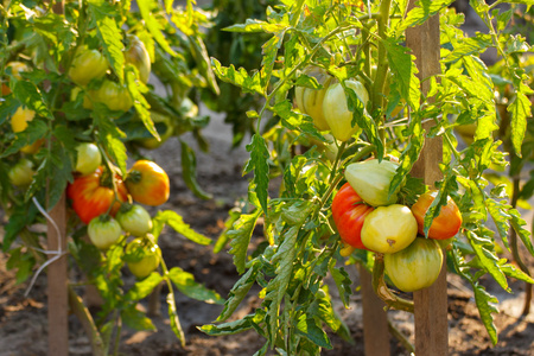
Is the green tomato at (313, 96) more in the foreground than the spot at pixel (53, 171)? Answer yes or no.
yes

The green leaf at (280, 279) is how far from the camera? Round it.
~104cm

What distance separates the serrated leaf at (259, 169) from the camera? Round it.
~102cm

What's the camera's distance to the tomato at (349, 215)? Round it.
~108cm

Figure out whether the spot at pixel (126, 185) or the spot at pixel (417, 222) is nearer the camera.
the spot at pixel (417, 222)

What distance is there between the green tomato at (313, 96) and the serrated leaf at (259, 169)? Round it.
~15cm

